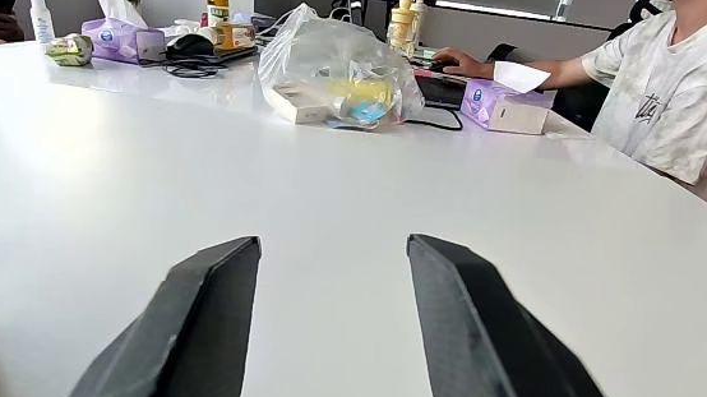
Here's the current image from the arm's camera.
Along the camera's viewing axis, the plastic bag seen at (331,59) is 58 centimetres out.
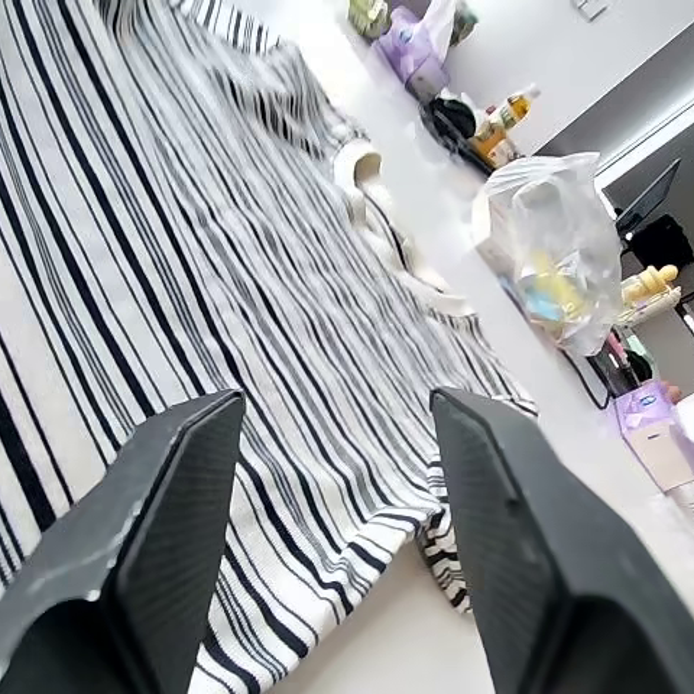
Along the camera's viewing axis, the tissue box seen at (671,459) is 60 centimetres out.
